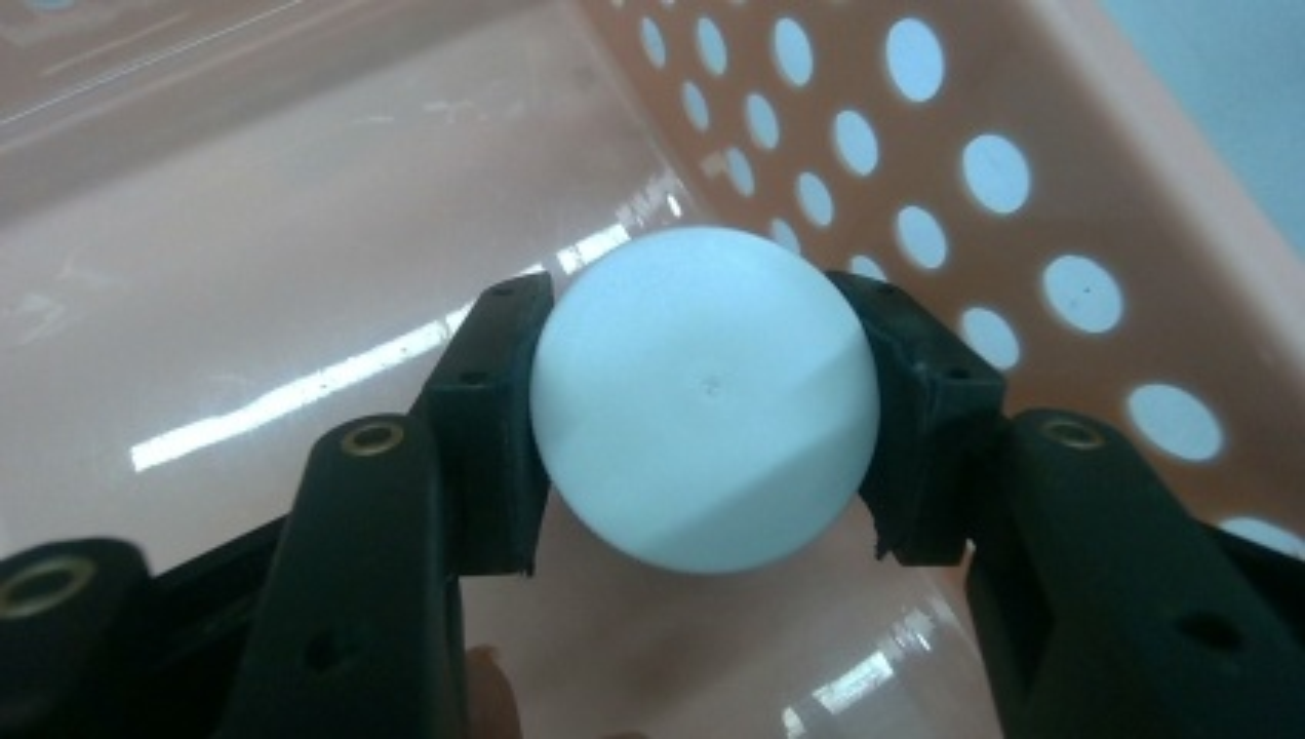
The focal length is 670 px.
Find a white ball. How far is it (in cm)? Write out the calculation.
Location: (703, 389)
Endpoints: (534, 400), (878, 400)
Size in the image = 878 - 534 = 344 px
True size ≈ 3.8 cm
Distance from the camera = focal length · true size / size in the image = 670 · 3.8 / 344 = 7.4 cm
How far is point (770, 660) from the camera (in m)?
0.12
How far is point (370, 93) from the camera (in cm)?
13.9
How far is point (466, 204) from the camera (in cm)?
13.6
